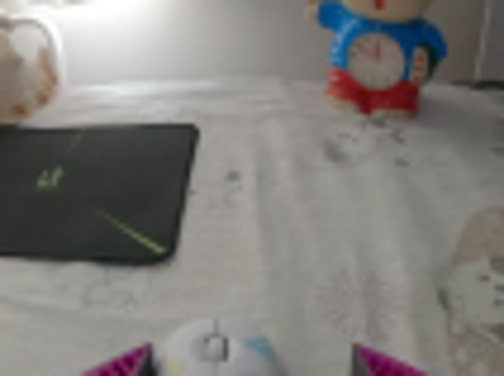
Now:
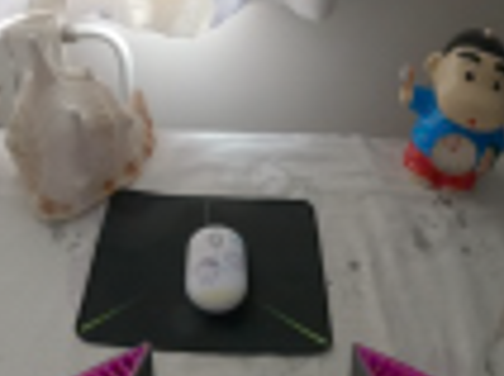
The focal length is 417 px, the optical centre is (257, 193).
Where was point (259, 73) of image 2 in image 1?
[192, 54]
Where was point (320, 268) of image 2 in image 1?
[186, 178]
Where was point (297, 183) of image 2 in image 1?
[187, 112]
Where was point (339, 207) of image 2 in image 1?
[231, 128]
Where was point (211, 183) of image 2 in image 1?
[92, 117]
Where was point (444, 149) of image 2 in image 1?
[364, 59]
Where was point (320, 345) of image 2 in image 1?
[158, 255]
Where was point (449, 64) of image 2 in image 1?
out of view
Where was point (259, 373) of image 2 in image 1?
[62, 283]
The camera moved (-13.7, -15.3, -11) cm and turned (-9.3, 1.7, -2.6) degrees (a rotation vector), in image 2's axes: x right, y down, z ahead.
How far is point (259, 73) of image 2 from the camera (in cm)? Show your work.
In image 1: (192, 54)
Lens distortion: too large to triangulate
Depth ≈ 82.2 cm
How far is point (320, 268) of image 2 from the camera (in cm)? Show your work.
In image 1: (186, 178)
Lens distortion: small
Without the rotation = (186, 178) rotated by (9.3, -1.7, 2.6) degrees = (174, 105)
Shift in y = 105 - 268 = -163 px
Pixels from centre = 105 - 193 = -88 px
Depth = (focal length × move down - pixels from centre × move ahead) / shift = (417 × (-15.3) - (-88) × (-11)) / (-163) = (-6380.1 - 968) / (-163) = -7348.1 / (-163) = 45.1 cm
